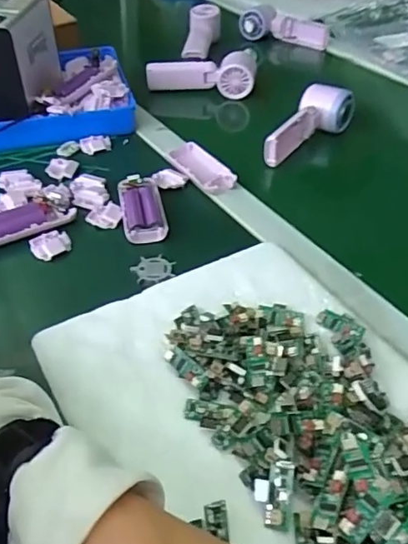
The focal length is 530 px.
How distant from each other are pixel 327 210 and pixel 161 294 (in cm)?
84.2

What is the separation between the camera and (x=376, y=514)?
1.000ft

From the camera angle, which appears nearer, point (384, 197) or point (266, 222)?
point (266, 222)

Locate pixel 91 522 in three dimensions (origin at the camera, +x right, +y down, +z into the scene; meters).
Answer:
(-0.053, 0.118, 0.247)

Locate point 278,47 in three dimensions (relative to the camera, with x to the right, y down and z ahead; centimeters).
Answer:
(13.5, -41.1, 97.1)

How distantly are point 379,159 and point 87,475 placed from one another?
0.966 metres

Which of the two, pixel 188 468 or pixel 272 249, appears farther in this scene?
pixel 272 249

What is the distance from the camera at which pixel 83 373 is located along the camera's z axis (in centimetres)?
41.6

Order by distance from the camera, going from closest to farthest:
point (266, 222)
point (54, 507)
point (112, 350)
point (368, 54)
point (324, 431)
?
1. point (54, 507)
2. point (324, 431)
3. point (112, 350)
4. point (266, 222)
5. point (368, 54)

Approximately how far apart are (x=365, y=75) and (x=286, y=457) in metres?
0.781

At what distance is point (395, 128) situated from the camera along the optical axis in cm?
101.5

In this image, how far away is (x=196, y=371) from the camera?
0.391m

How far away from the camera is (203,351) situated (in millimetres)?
397

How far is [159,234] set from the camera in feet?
1.768

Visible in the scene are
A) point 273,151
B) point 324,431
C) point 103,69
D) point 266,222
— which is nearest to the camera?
point 324,431

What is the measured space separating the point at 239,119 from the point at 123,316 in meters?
0.474

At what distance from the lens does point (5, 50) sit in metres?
0.608

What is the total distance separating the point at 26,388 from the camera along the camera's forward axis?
0.334 meters

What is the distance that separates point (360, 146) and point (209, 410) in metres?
0.845

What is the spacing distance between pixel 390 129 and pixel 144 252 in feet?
2.267

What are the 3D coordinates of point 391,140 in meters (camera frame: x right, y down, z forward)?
(0.360, -0.254, 1.040)

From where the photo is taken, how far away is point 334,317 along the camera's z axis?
1.448ft

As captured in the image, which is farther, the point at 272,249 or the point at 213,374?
the point at 272,249
